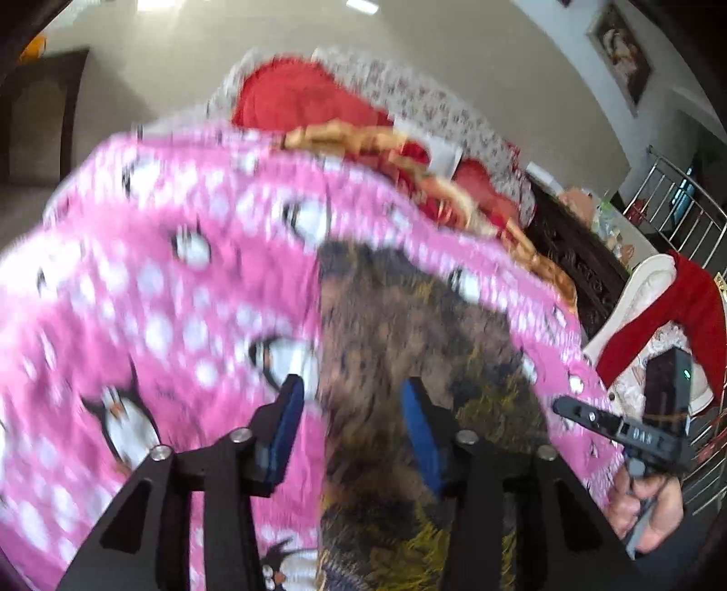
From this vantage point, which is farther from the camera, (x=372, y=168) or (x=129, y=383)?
(x=372, y=168)

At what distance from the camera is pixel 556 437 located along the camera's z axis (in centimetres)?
24.2

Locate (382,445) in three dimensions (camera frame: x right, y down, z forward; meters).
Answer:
(0.017, 0.075, 0.140)

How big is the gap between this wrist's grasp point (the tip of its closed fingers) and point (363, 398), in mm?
31

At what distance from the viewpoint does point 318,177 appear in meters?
0.291

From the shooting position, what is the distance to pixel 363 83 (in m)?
0.668

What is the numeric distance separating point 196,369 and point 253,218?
14.8 cm

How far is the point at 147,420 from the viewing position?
10.6cm

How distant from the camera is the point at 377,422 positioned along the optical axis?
14.8 centimetres

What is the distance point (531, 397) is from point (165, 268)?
324mm

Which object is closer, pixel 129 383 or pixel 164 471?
pixel 164 471

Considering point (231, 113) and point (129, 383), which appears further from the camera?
point (231, 113)

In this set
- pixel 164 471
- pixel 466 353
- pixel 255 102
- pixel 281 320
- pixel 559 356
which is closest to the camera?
pixel 164 471

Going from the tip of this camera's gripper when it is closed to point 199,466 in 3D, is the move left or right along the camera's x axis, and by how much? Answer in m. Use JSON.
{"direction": "left", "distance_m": 0.044}

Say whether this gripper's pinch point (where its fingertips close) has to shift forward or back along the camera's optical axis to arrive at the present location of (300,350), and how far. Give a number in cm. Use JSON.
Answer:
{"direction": "forward", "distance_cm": 5.9}

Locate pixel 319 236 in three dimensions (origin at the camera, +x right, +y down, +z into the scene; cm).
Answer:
(-3.0, -6.8, 25.2)

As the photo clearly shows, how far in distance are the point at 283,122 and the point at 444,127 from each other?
57.9cm

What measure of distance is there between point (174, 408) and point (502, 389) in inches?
9.63

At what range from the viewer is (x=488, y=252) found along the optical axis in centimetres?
40.0

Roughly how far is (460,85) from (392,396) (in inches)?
54.43

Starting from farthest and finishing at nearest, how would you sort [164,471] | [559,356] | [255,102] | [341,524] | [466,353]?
[255,102] > [559,356] > [466,353] > [341,524] > [164,471]

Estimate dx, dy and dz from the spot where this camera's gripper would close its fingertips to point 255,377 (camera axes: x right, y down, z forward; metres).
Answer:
(-0.058, 0.006, 0.028)

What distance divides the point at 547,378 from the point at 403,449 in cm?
28.0

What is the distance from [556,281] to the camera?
597 millimetres

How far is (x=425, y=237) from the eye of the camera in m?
0.311

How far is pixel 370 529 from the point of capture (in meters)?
0.107

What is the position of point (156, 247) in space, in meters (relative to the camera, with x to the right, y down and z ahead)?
(-0.139, -0.045, 0.160)
